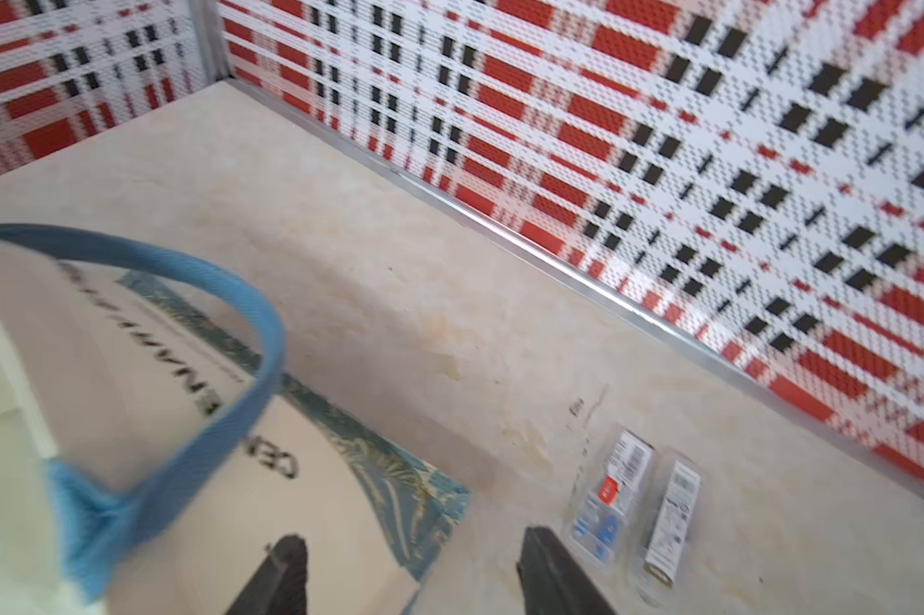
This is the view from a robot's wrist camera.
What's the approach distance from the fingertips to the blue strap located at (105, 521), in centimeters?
About 2.6 cm.
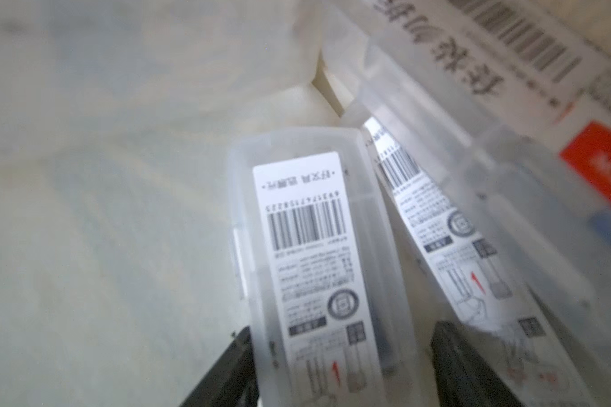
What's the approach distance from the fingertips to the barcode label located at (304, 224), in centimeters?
About 1.3 cm.
